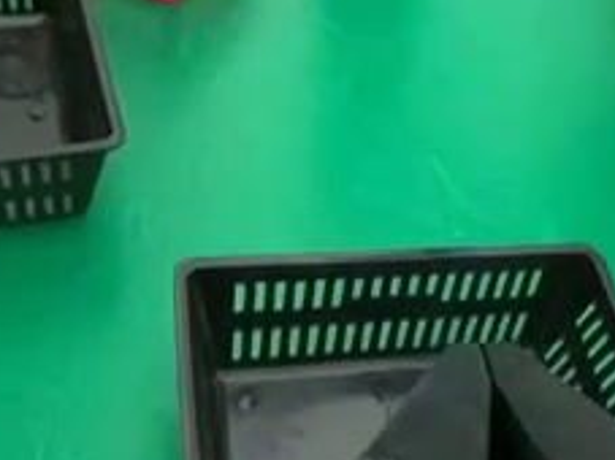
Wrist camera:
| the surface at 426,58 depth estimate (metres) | 0.452 |
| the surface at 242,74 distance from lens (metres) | 0.424 |
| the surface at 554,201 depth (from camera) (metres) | 0.397 |
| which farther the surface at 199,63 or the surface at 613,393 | surface at 199,63 |
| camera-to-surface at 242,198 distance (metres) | 0.373 |
